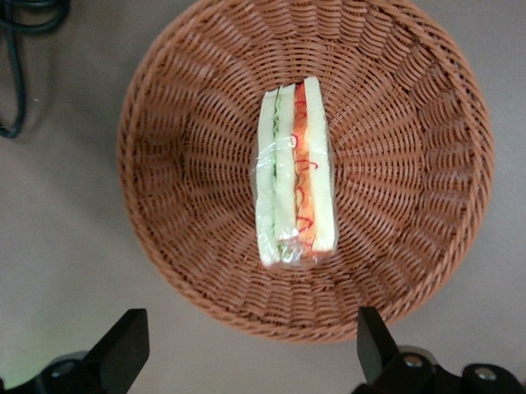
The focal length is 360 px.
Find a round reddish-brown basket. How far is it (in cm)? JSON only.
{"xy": [186, 152], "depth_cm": 32.5}
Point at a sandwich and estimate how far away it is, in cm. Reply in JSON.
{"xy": [295, 175], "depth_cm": 23.8}
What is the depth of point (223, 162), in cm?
32.3
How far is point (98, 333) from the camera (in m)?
0.39
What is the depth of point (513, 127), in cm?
30.8
